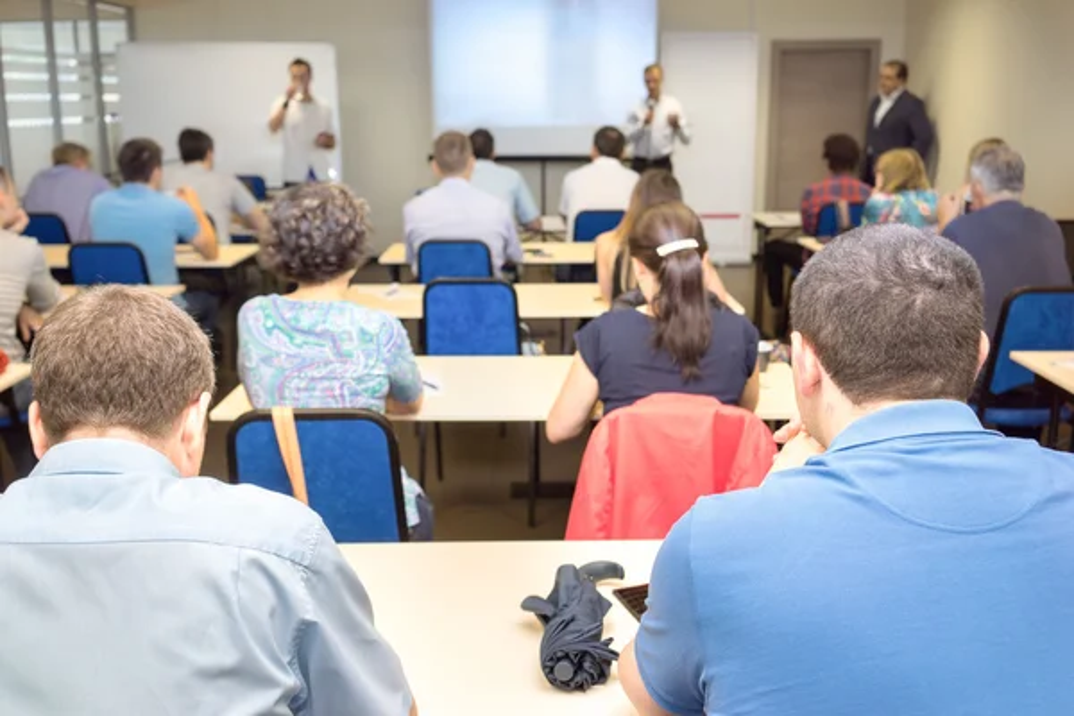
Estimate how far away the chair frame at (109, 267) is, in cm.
510.2
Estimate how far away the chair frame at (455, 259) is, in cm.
501.6
